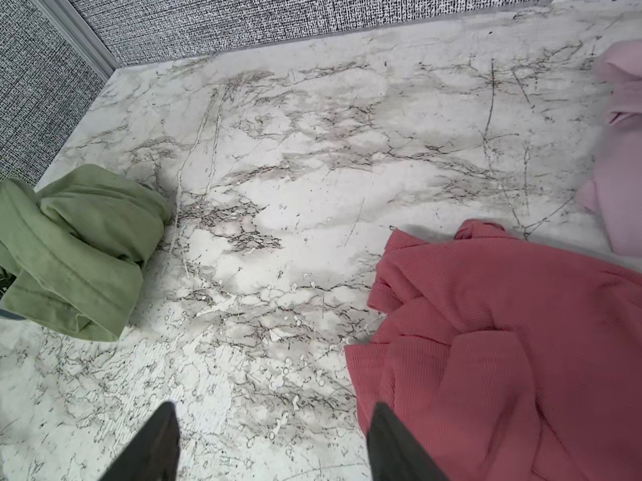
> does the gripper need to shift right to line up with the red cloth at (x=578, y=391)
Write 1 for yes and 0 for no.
1
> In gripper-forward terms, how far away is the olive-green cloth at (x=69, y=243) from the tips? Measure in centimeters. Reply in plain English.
The olive-green cloth at (x=69, y=243): 22.4 centimetres.
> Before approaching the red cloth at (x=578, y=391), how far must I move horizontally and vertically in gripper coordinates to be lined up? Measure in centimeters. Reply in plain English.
To line the gripper up with the red cloth at (x=578, y=391) in its own frame, it should move 16.6 centimetres to the right and 6.7 centimetres down.
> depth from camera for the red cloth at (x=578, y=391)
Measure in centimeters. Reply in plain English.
Estimated at 18.2 centimetres.
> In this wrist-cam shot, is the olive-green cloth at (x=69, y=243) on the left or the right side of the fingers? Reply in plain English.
Should be left.
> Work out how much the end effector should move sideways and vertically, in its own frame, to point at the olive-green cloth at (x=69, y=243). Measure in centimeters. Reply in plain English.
You'd move 19.3 centimetres to the left and 6.8 centimetres down.
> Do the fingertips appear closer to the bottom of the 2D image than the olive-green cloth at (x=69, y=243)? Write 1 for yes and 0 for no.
1.
